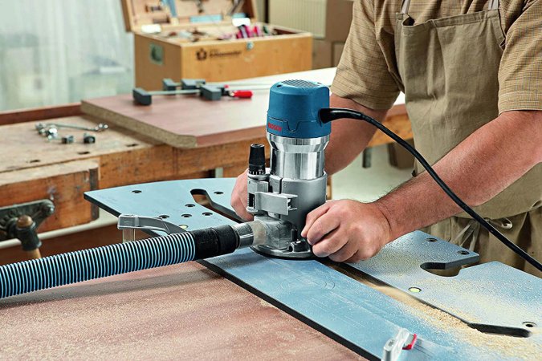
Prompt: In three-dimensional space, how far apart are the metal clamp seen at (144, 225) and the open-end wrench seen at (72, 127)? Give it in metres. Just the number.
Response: 0.80

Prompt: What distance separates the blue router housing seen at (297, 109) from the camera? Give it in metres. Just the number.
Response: 1.76

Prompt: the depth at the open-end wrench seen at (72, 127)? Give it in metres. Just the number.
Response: 2.64

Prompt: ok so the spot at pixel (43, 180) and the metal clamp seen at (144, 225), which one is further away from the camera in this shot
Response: spot at pixel (43, 180)

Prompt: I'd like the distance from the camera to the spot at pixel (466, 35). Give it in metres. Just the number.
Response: 2.03

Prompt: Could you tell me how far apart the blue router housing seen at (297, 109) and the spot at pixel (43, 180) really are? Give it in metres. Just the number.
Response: 0.73

